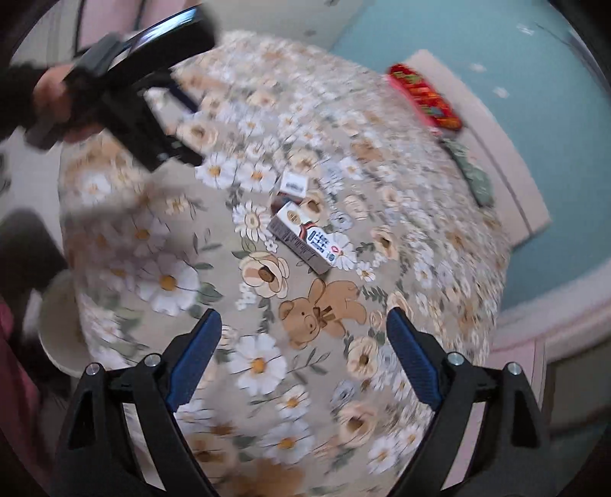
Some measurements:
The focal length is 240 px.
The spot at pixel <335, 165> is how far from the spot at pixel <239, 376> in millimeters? 487 mm
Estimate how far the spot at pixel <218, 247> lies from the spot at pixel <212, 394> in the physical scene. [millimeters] 200 mm
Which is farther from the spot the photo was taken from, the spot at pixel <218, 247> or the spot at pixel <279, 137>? the spot at pixel <279, 137>
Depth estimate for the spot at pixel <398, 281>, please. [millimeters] 479 mm
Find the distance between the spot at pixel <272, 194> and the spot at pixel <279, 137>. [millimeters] 168 mm
